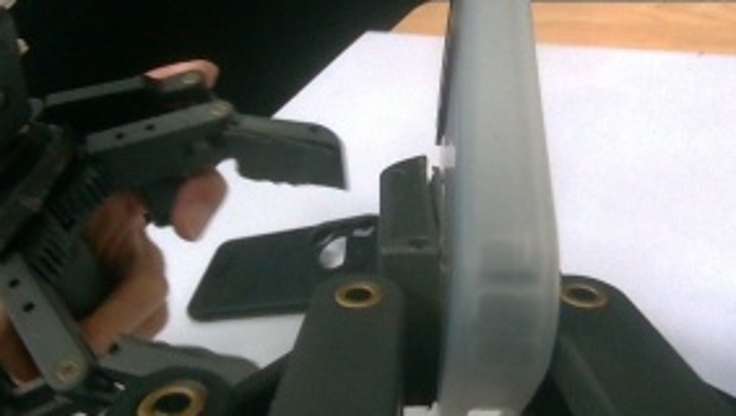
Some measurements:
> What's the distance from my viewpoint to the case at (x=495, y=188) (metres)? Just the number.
0.069
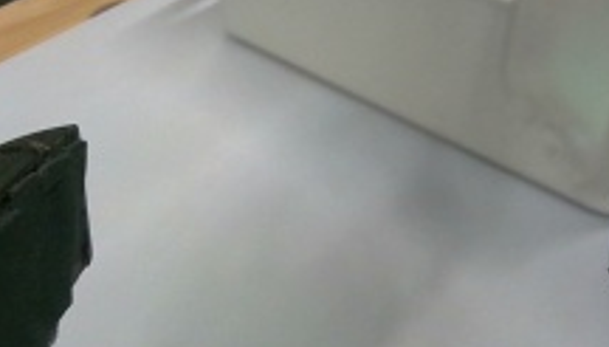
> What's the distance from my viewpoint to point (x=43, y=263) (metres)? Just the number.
0.081
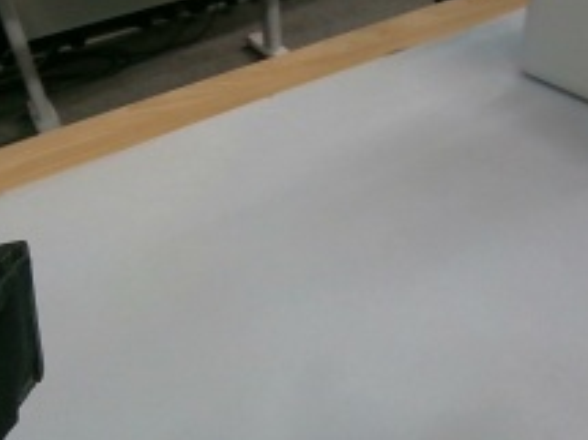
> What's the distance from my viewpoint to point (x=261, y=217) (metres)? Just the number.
0.335
